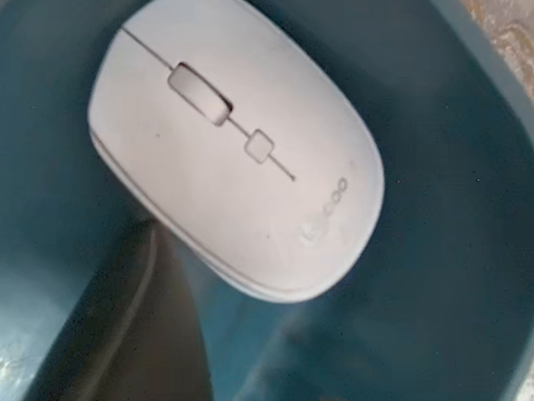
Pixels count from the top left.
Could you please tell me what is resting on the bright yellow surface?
The surface is actually a dark teal blue rather than yellow, and a computer mouse is resting on it.
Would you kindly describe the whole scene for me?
A white computer mouse lies on a smooth, dark teal surface with a curved edge. A dark, tapered gripper finger reaches in from the lower left, and a bit of a lighter, mottled background shows at the right side. The picture is slightly blurry.
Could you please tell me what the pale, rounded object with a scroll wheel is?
It is a computer mouse.
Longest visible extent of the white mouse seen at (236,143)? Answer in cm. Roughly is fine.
9
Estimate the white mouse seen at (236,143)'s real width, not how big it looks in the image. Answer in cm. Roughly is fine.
6
